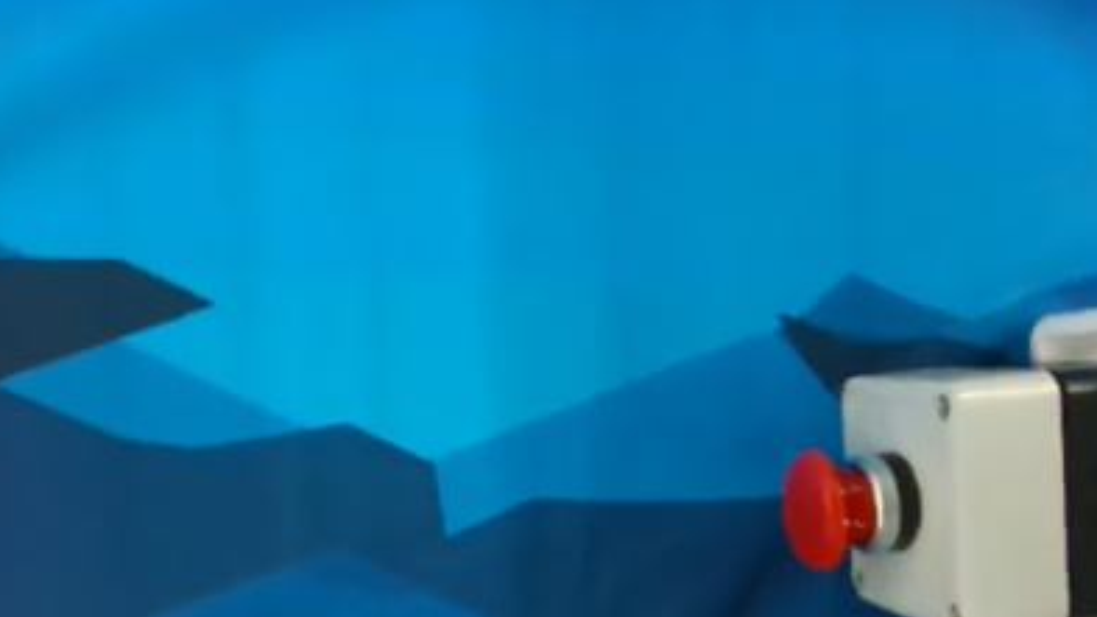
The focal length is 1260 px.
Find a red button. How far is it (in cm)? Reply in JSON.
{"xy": [830, 492], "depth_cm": 36.6}
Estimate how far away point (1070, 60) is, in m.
0.422
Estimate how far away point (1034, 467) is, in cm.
34.9
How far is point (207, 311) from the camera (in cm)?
39.3
